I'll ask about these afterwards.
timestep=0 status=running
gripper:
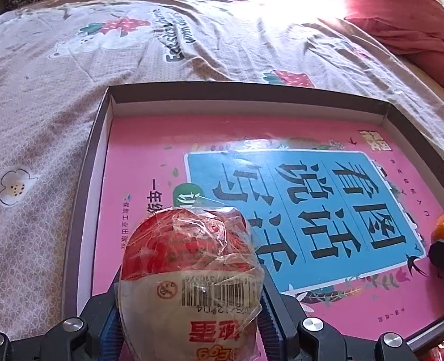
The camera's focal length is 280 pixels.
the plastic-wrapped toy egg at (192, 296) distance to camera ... 74 mm
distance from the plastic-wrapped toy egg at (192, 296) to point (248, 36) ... 433 mm
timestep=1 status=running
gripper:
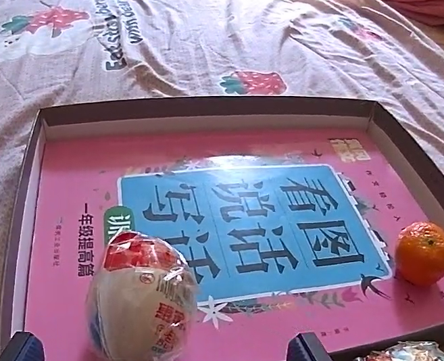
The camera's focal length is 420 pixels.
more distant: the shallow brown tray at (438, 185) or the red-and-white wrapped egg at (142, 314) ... The shallow brown tray
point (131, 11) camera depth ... 526 mm
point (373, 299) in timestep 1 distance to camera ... 235 mm
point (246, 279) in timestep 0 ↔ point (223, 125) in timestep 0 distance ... 165 mm
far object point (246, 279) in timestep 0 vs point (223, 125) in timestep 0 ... Point (223, 125) in timestep 0
